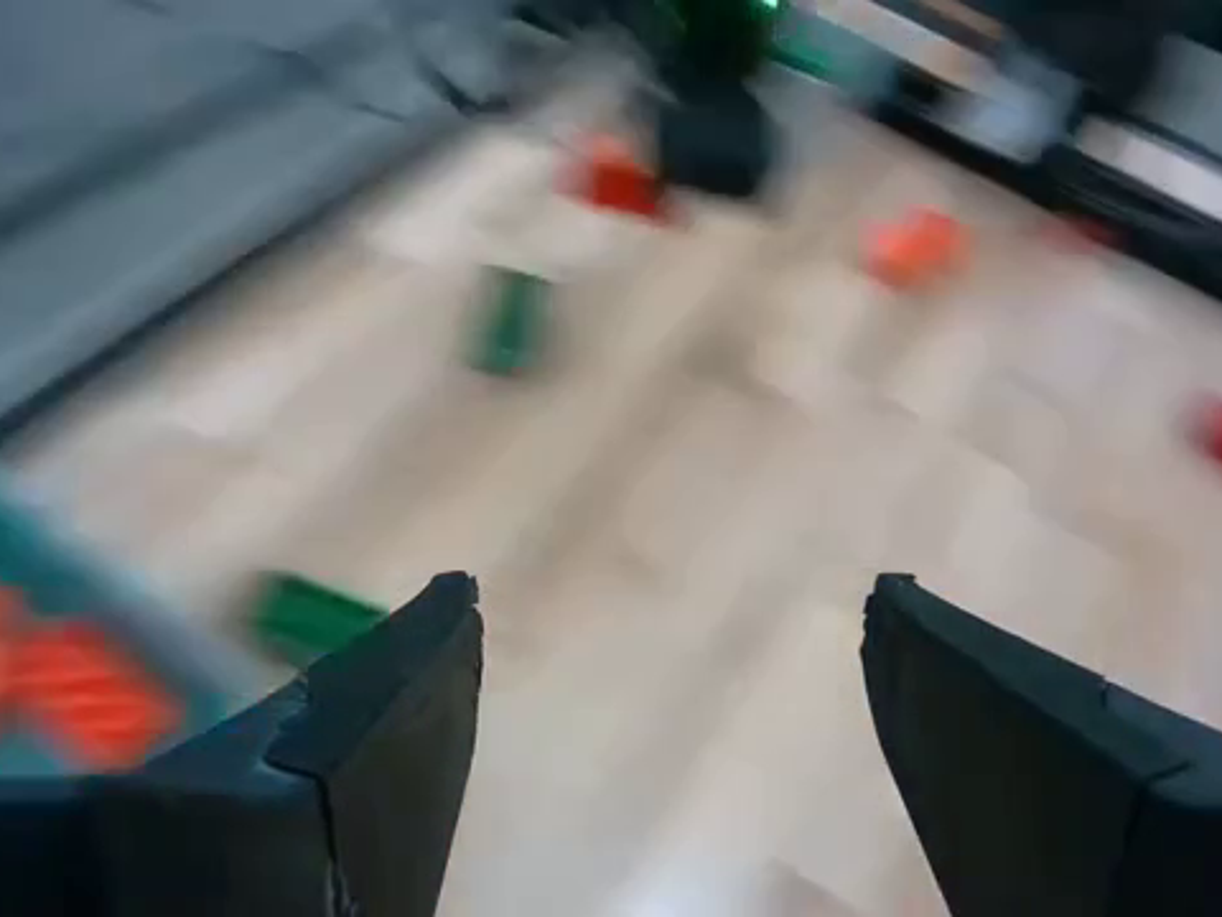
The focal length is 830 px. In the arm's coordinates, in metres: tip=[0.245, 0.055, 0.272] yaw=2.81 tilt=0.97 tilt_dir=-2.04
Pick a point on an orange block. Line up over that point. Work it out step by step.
Orange block: at (87, 691)
Where the gripper would land: (502, 901)
Offset right in the image ≈ -0.174 m
Offset up in the image ≈ 0.069 m
Image right, in the arm's axes = (cos(yaw), sin(yaw)) = (cos(2.81), sin(2.81)) = (-0.946, 0.326)
Image up, in the arm's axes = (-sin(yaw), cos(yaw)) = (-0.326, -0.946)
Move = offset right × image right + offset up × image up = -0.174 × (-0.946, 0.326) + 0.069 × (-0.326, -0.946) = (0.142, -0.122) m
Goal = tip + move = (0.245, 0.055) + (0.142, -0.122) = (0.387, -0.067) m
Distance to move = √(0.142² + (-0.122)²) = 0.187 m
Lined up before moving (within 0.02 m)? 0.187 ≥ 0.02, so no
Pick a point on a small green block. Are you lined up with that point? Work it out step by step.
Small green block: at (314, 620)
Where the gripper would land: (502, 901)
Offset right in the image ≈ -0.091 m
Offset up in the image ≈ 0.106 m
Image right, in the arm's axes = (cos(yaw), sin(yaw)) = (cos(2.81), sin(2.81)) = (-0.946, 0.326)
Image up, in the arm's axes = (-sin(yaw), cos(yaw)) = (-0.326, -0.946)
Move = offset right × image right + offset up × image up = -0.091 × (-0.946, 0.326) + 0.106 × (-0.326, -0.946) = (0.052, -0.130) m
Goal = tip + move = (0.245, 0.055) + (0.052, -0.130) = (0.297, -0.075) m
Distance to move = √(0.052² + (-0.130)²) = 0.140 m
Lined up (within 0.02 m)? 0.140 ≥ 0.02, so no
